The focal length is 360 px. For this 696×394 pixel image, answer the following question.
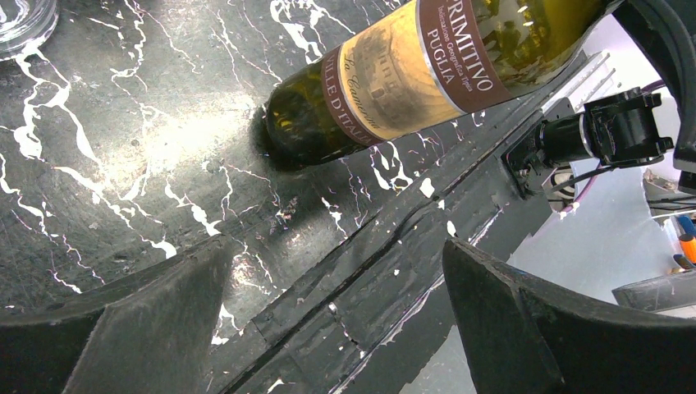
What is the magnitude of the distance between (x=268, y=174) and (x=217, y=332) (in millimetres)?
129

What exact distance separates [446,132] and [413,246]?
14.2 centimetres

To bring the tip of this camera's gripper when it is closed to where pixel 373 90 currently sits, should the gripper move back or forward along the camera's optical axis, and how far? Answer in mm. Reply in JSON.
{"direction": "forward", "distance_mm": 61}

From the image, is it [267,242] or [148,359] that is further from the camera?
[267,242]

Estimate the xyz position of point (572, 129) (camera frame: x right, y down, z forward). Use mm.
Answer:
(291, -90, 442)

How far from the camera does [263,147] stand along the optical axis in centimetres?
29.8

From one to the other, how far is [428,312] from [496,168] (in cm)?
20.9

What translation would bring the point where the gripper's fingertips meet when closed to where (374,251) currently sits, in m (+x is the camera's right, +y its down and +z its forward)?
(0.035, 0.032, 0.199)

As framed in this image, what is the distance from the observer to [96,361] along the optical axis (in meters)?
0.067

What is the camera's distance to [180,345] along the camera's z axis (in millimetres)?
103

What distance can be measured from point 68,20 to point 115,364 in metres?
0.266

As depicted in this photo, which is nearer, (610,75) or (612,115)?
(612,115)

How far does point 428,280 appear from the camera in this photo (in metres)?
0.375

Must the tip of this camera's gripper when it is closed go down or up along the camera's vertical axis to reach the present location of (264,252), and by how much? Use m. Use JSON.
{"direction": "down", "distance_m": 0.025}

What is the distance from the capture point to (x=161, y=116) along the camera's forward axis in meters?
0.261

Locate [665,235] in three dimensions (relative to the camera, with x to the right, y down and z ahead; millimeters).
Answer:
(636, 68, 688)

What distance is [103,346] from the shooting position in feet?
0.228

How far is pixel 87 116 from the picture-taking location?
238 millimetres

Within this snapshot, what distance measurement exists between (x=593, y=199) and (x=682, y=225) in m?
0.350

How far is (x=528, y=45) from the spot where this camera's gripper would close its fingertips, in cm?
12.1

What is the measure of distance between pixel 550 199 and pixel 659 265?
1.191 ft

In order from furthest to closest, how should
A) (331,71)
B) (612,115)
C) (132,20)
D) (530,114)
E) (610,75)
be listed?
(610,75) > (530,114) > (612,115) > (132,20) > (331,71)

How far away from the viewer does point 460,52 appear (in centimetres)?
17.0

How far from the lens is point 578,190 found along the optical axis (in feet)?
1.770

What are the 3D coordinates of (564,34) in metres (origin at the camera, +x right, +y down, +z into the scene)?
(0.096, -0.072, 0.151)

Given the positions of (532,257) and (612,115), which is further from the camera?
(532,257)

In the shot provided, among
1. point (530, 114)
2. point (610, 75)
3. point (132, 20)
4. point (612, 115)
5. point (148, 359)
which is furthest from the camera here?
point (610, 75)
